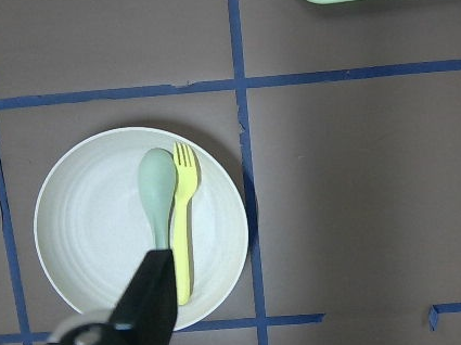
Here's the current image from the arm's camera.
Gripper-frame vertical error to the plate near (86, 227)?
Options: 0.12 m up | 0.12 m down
0.12 m down

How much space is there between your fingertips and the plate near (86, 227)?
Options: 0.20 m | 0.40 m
0.40 m

